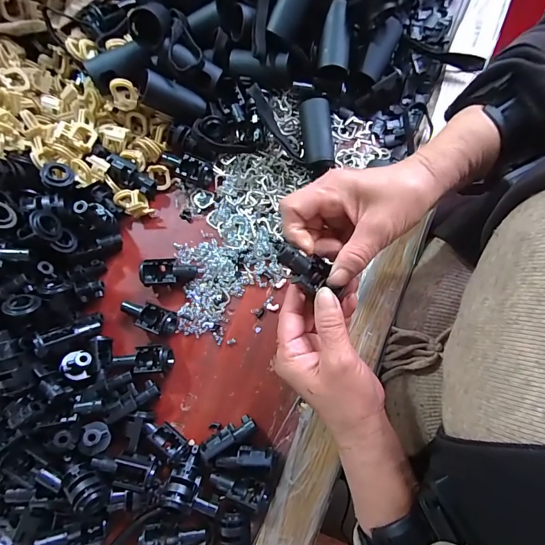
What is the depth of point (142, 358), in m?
0.329
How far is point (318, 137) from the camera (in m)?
0.344
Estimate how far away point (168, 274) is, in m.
0.345
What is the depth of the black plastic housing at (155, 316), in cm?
34.4
